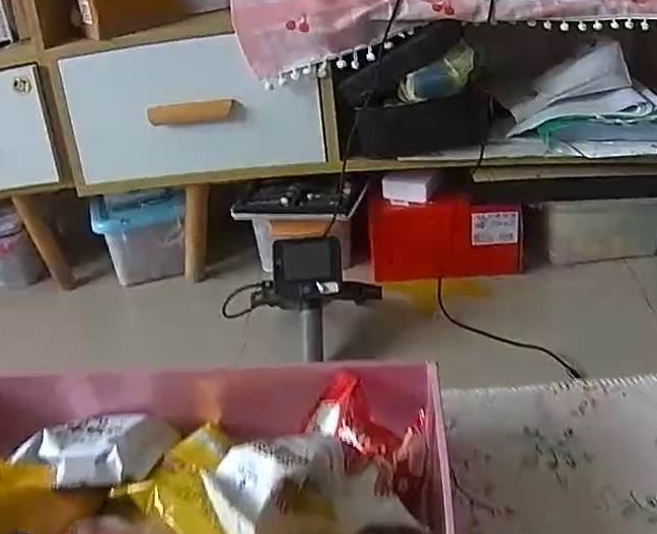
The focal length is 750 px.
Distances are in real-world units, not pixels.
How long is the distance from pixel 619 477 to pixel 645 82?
0.910m

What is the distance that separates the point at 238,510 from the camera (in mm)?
255

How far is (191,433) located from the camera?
36.8cm

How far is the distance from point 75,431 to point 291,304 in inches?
24.82

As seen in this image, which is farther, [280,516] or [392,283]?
[392,283]

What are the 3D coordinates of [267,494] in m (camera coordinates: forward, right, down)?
(0.248, -0.021, 0.077)

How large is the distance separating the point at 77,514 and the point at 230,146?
0.797 meters

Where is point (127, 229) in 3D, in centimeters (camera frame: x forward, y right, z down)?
(115.3, -31.3, -6.2)

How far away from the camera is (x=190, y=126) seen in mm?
1032

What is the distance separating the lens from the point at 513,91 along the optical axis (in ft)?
3.426

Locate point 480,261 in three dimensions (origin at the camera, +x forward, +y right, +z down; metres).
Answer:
(1.112, 0.225, -0.010)

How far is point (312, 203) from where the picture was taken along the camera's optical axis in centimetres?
109.3

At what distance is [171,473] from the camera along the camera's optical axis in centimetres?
31.6

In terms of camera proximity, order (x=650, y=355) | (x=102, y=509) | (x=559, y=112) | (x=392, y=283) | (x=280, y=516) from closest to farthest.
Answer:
(x=280, y=516)
(x=102, y=509)
(x=650, y=355)
(x=559, y=112)
(x=392, y=283)

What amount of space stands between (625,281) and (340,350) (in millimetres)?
456

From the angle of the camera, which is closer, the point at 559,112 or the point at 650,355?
the point at 650,355

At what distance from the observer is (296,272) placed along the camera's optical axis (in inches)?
36.96

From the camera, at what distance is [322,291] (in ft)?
3.066

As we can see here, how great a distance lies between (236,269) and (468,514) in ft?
3.026

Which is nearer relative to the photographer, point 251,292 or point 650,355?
point 650,355

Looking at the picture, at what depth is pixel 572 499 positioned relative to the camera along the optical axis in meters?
0.319

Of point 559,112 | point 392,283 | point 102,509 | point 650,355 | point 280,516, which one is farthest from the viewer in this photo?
point 392,283

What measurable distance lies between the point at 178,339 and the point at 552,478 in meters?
0.788
